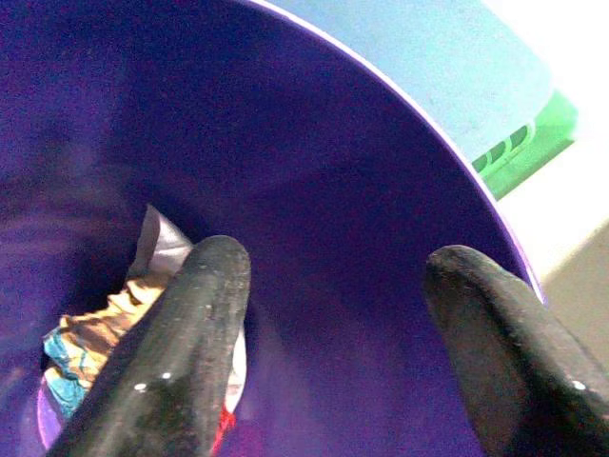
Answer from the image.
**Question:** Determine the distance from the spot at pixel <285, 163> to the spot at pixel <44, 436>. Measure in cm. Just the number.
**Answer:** 29.5

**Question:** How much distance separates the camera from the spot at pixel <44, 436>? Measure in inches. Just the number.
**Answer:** 12.1

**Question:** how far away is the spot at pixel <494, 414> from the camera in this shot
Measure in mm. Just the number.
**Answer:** 69

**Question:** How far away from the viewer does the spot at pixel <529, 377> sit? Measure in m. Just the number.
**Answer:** 0.060

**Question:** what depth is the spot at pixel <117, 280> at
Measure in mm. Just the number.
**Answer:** 308

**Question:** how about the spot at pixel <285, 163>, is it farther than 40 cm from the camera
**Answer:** nope

